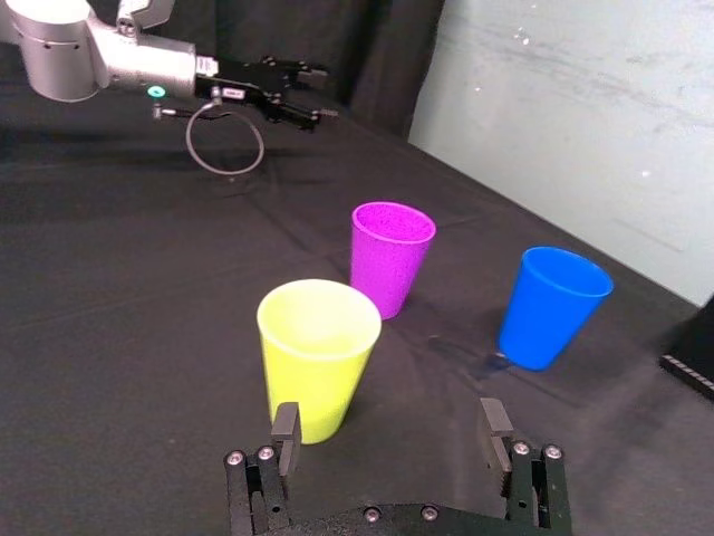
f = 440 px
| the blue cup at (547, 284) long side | 9.5 cm |
